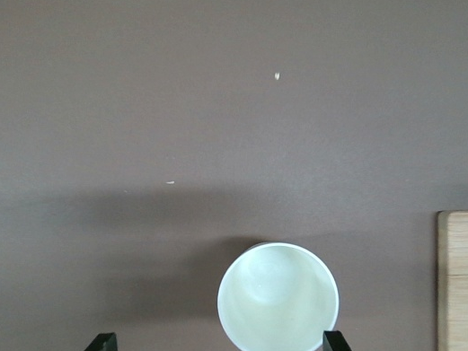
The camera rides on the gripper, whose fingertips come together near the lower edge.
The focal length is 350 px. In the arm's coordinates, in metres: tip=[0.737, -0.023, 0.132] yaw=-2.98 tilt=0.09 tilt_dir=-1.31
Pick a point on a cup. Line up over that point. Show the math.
Cup: pixel (278, 299)
Spot straight below the gripper: (227, 295)
Offset right in the image ≈ 0.039 m
Offset up in the image ≈ -0.017 m
Image right, in the arm's axes = (cos(yaw), sin(yaw)) = (cos(-2.98), sin(-2.98)) = (-0.987, -0.161)
Image up, in the arm's axes = (-sin(yaw), cos(yaw)) = (0.161, -0.987)
Move = offset right · image right + offset up · image up = 0.039 · (-0.987, -0.161) + (-0.017) · (0.161, -0.987) = (-0.041, 0.011) m
Goal = tip + move = (0.737, -0.023) + (-0.041, 0.011) = (0.696, -0.012) m
Distance to move = √((-0.041)² + 0.011²) = 0.042 m
Already lined up (within 0.02 m)? 0.042 ≥ 0.02, so no
